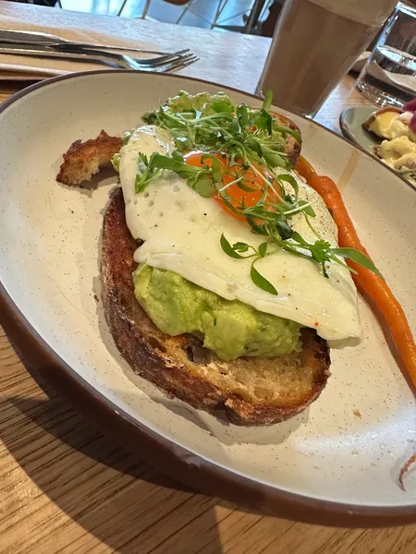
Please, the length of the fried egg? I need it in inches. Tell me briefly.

Probably 4.8 inches.

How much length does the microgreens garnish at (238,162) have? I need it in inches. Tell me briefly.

5.0 inches, roughly.

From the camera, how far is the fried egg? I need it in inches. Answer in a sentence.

It's about 12.0 inches away.

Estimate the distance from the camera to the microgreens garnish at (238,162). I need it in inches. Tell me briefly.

13.6 inches from the camera.

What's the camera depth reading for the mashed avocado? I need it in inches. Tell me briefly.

Somewhere near 11.8 inches.

